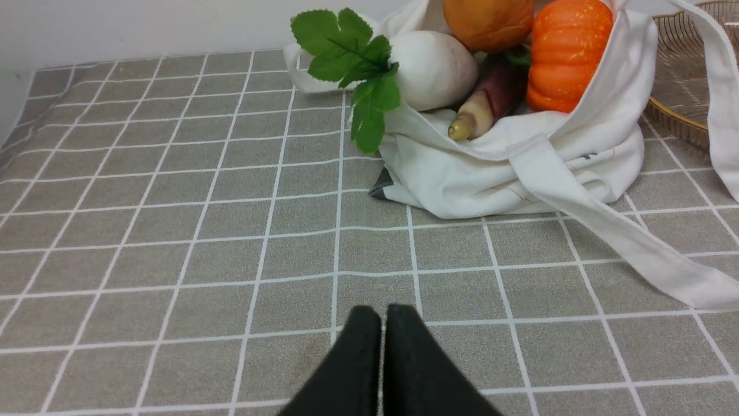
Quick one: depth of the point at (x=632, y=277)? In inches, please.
11.7
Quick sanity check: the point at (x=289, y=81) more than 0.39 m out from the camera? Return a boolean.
true
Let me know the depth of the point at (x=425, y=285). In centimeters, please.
30.5
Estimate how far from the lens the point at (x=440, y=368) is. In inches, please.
3.5
